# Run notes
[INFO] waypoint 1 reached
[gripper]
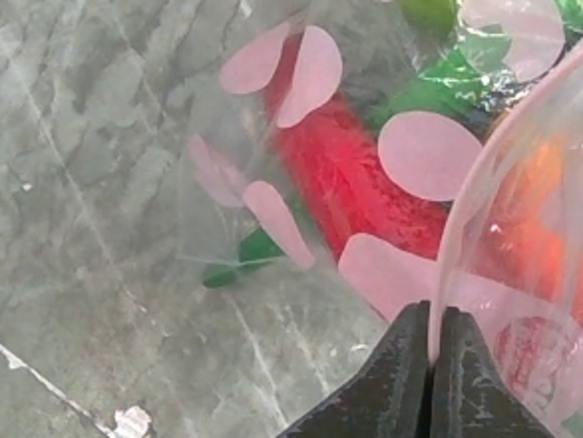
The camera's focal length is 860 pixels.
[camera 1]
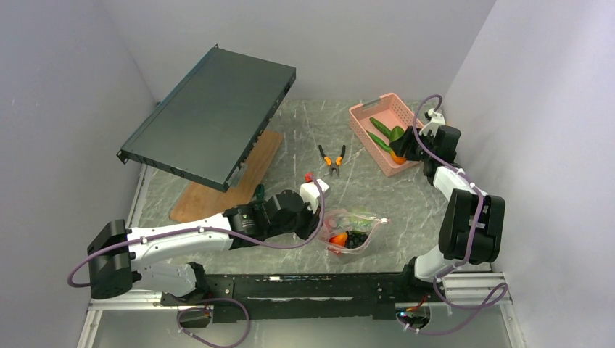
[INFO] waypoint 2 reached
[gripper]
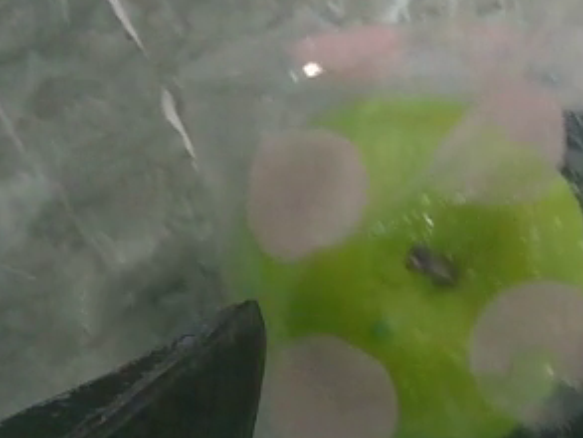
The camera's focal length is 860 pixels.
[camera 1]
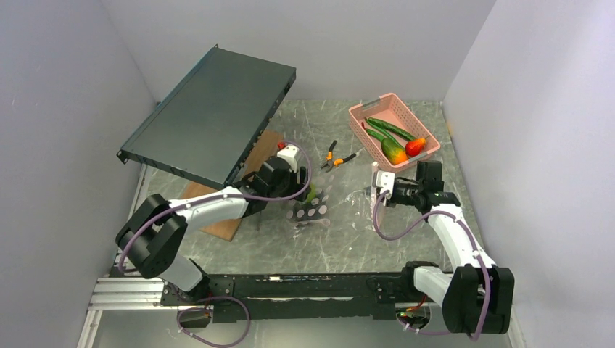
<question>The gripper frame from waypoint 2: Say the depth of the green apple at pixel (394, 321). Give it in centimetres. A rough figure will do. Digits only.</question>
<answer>16</answer>
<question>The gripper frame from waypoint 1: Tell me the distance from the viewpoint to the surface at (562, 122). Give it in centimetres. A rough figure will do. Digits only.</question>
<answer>16</answer>
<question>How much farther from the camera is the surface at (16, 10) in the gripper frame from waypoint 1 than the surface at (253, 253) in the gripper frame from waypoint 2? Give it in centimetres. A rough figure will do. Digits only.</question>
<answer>14</answer>
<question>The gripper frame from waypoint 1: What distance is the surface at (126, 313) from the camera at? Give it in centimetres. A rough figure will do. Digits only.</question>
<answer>29</answer>
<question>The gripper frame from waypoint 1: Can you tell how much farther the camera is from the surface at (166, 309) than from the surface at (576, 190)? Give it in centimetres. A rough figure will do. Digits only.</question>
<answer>12</answer>
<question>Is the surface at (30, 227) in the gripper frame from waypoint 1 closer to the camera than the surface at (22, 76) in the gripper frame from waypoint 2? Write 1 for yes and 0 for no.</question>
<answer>0</answer>
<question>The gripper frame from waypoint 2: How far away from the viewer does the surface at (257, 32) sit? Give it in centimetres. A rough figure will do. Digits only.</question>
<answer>23</answer>
